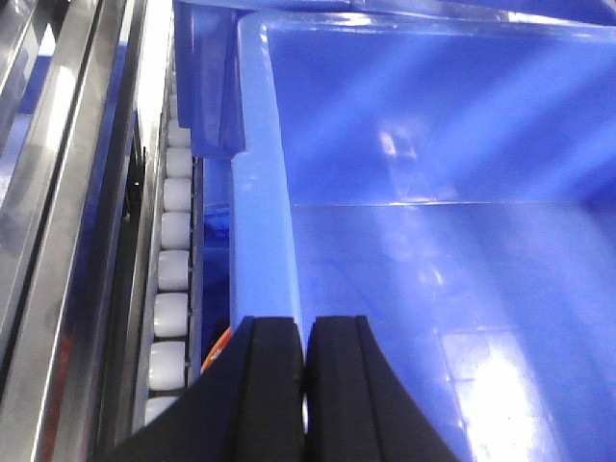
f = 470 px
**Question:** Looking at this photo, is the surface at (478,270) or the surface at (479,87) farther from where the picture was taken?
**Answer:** surface at (478,270)

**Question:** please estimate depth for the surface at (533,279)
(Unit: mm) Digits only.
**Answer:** 384

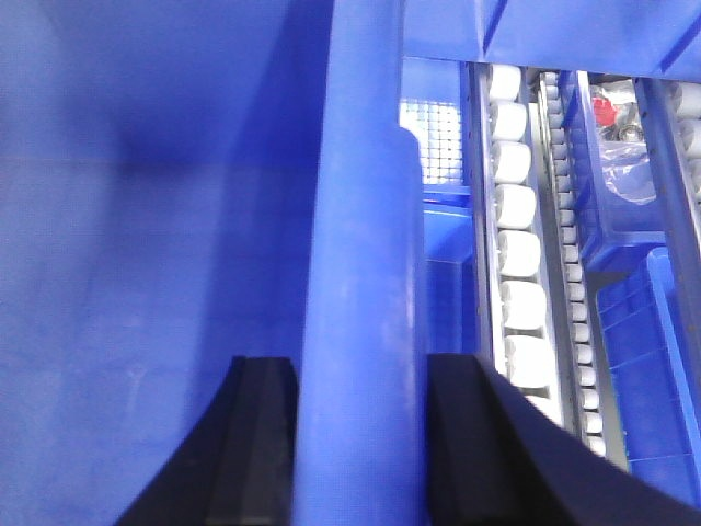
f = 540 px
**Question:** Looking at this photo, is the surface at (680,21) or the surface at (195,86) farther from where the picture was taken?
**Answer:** surface at (680,21)

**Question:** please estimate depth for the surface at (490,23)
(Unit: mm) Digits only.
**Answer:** 373

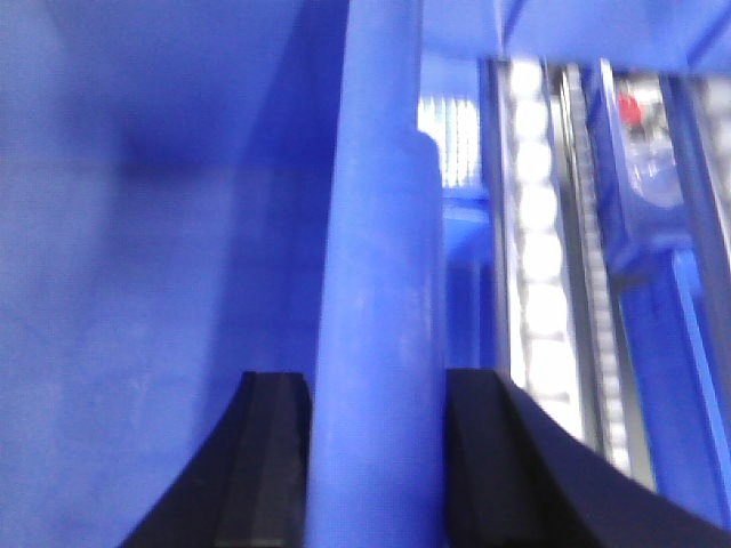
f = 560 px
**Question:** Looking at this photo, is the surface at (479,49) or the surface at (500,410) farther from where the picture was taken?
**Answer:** surface at (479,49)

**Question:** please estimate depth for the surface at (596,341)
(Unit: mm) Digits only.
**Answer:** 876

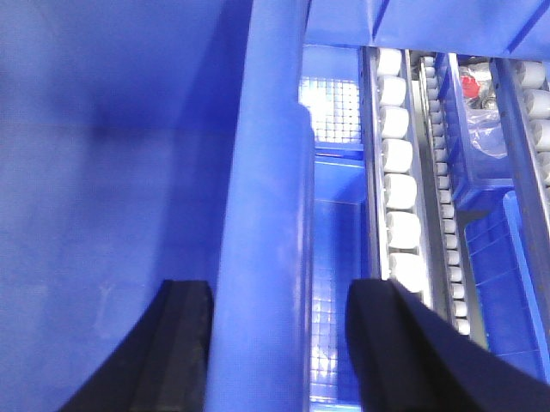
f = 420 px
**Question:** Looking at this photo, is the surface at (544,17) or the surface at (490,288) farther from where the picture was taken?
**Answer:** surface at (490,288)

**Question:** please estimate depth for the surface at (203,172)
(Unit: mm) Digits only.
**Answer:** 312

